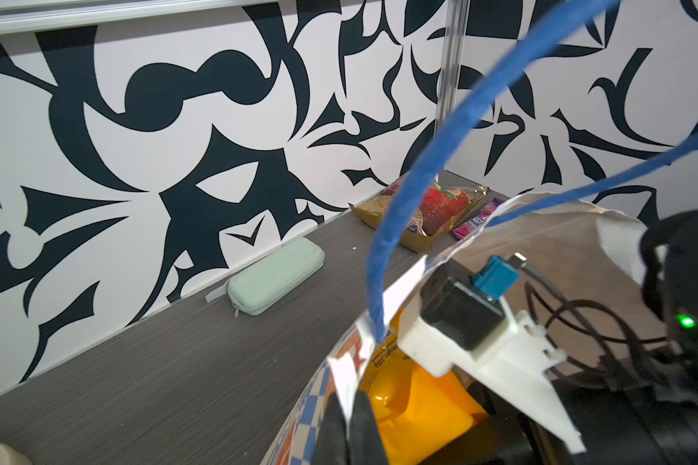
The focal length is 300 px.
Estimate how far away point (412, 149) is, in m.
0.83
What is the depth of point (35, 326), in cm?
44.4
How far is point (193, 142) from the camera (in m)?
0.48
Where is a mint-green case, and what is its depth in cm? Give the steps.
Location: (280, 271)
Opposite edges: (232, 303), (321, 248)
Span in pixels = sqrt((321 - 232)**2 + (303 - 248)**2) = 105 px
Physical span ~ 17.7 cm
Distance = focal length * physical span / span in pixels = 300 * 17.7 / 105 = 50.6 cm
